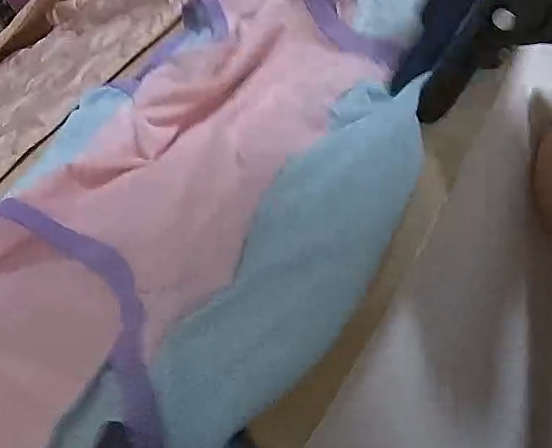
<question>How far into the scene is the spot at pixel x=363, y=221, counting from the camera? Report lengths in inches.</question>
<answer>8.2 inches</answer>
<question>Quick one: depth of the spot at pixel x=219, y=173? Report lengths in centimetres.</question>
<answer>26.0 centimetres</answer>
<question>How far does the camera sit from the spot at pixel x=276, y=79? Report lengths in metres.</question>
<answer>0.299 metres</answer>
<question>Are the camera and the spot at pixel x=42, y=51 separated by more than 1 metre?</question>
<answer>no</answer>
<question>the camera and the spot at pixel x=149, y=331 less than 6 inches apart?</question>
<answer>no</answer>
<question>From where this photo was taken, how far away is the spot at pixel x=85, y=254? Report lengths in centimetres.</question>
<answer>24.7 centimetres</answer>
